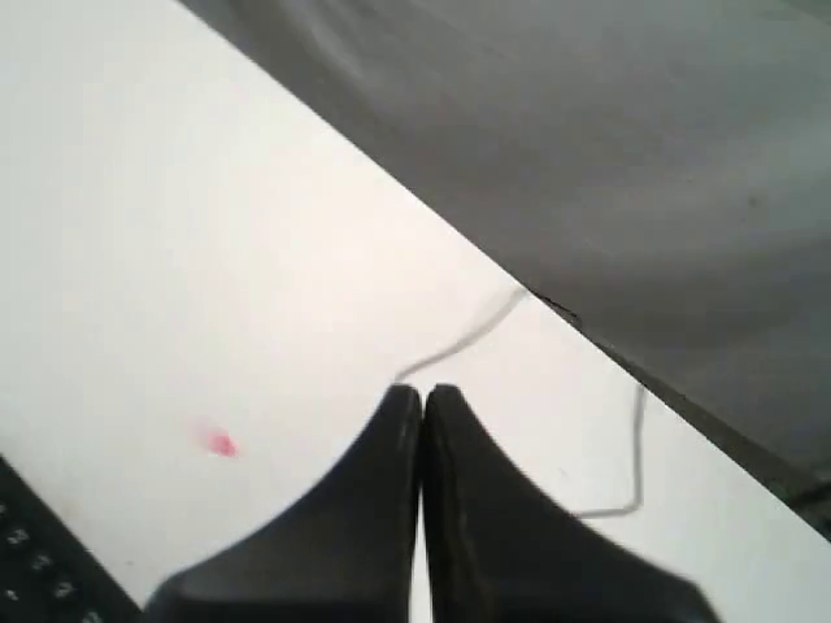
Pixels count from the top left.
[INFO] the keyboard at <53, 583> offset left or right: 191 millimetres to the left
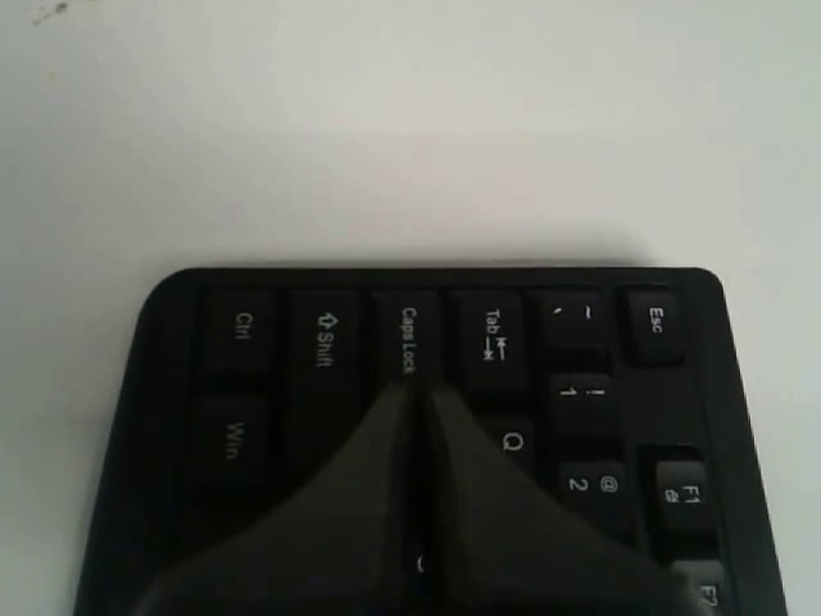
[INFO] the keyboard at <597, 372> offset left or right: 40 millimetres to the right
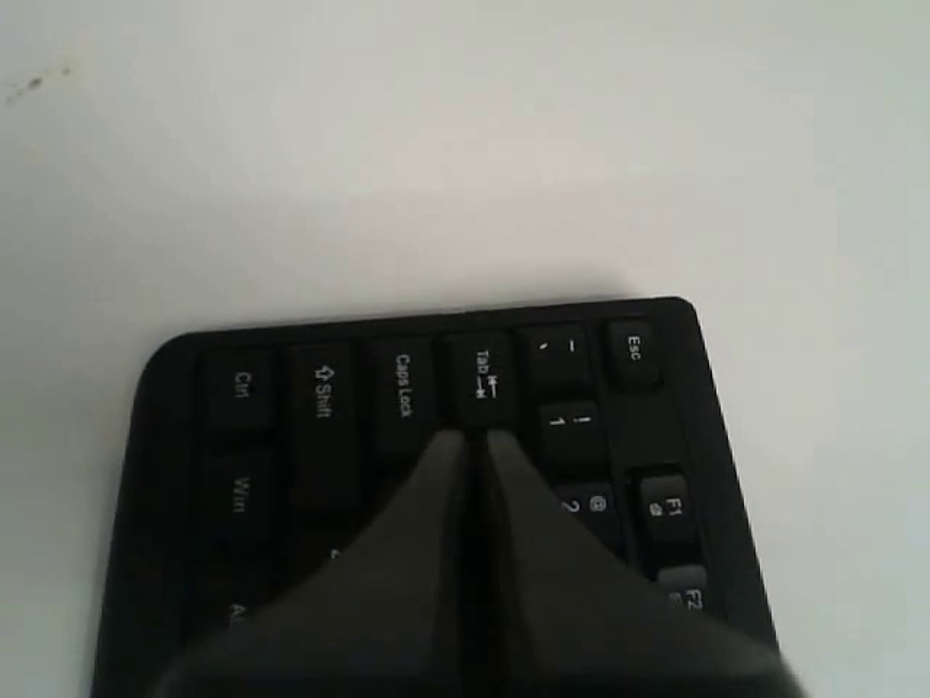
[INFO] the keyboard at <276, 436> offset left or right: 43 millimetres to the left
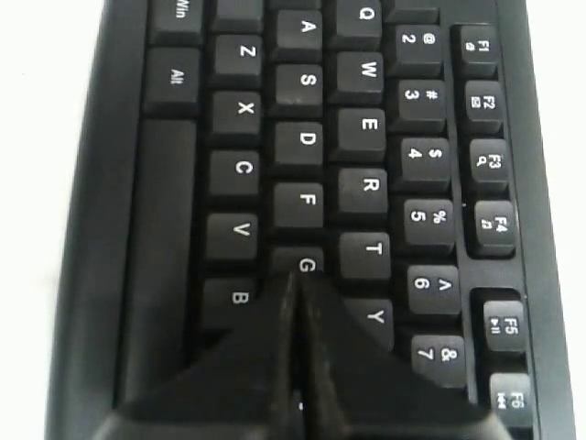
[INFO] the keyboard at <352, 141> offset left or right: 17 millimetres to the right
